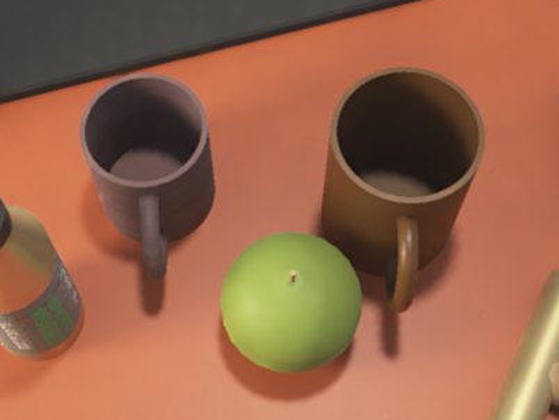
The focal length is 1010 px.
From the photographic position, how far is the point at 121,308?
57.0cm

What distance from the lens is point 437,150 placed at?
22.42 inches

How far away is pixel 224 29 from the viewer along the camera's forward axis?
632 millimetres

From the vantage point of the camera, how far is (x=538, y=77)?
63.3 centimetres

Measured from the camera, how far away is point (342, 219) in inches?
21.13

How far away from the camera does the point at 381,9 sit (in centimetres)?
64.9

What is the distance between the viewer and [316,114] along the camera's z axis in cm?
62.1

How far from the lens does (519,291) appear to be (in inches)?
22.69

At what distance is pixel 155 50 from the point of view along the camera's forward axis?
62.5cm
